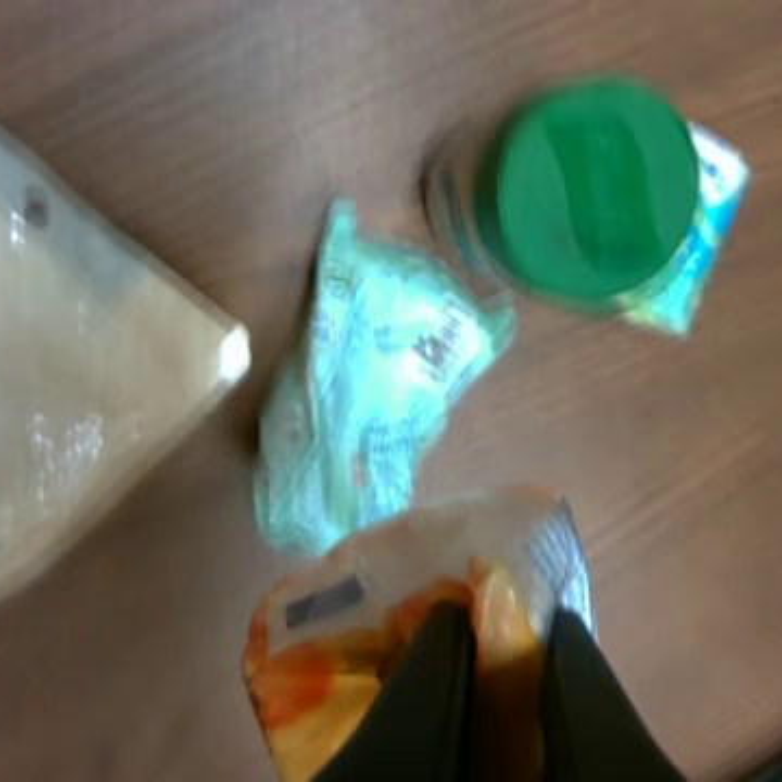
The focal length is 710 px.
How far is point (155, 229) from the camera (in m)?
0.241
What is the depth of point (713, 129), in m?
0.301
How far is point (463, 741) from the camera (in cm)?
7.1
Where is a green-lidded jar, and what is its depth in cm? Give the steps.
Position in the image: (565, 183)
Endpoints: (526, 290), (605, 78)
Span in the image = √((605 - 526)² + (290 - 78)²) = 226 px
Real span ≈ 6.3 cm
Depth = focal length × real span / span in the image = 710 × 6.3 / 226 = 19.8 cm
